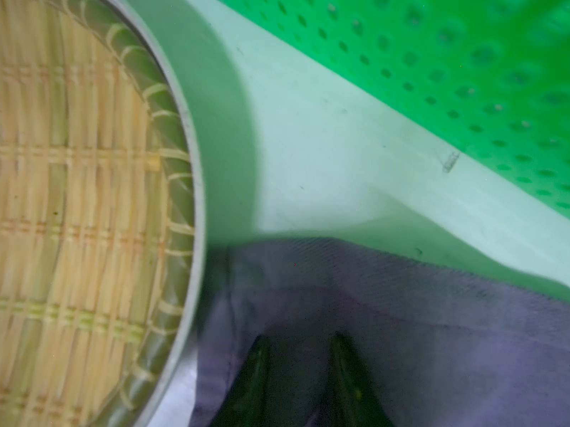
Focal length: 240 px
1. Along the viewing direction, how far away is the spot at (16, 169)? Round it. Use a full sentence.
The camera sees the spot at (16, 169) at a depth of 0.10 m.
2. When you look at this photo, can you tell me which of the two, the spot at (159, 279) or the spot at (208, 94), is positioned farther away from the camera that took it? Use a full sentence.
Depth comparison of the spot at (159, 279) and the spot at (208, 94): the farther is the spot at (208, 94).
3. How far away does the woven tray at (68, 221) sit from the point where this was shot? Round it. Use a full sentence.
The range from the camera to the woven tray at (68, 221) is 0.10 m.
4. How far is the spot at (271, 241) from me, looking through this camera? Round it. Use a full sentence.
The z-distance from the camera to the spot at (271, 241) is 0.10 m.
